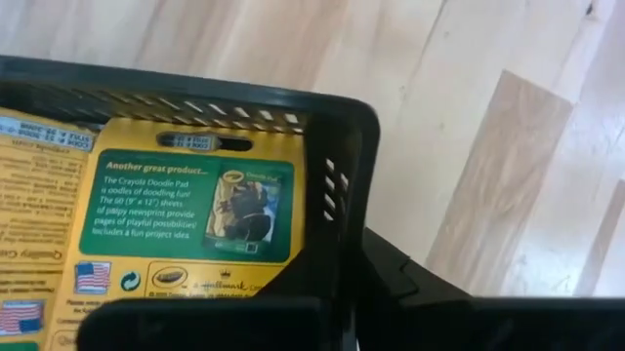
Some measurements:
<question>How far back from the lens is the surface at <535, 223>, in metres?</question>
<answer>0.170</answer>
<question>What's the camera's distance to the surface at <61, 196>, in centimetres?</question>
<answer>10.4</answer>
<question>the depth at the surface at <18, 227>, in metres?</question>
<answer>0.096</answer>
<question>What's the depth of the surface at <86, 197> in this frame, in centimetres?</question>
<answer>10.4</answer>
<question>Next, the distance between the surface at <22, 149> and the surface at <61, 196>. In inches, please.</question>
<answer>0.7</answer>
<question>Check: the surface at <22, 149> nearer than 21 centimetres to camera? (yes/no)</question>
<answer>Yes.</answer>
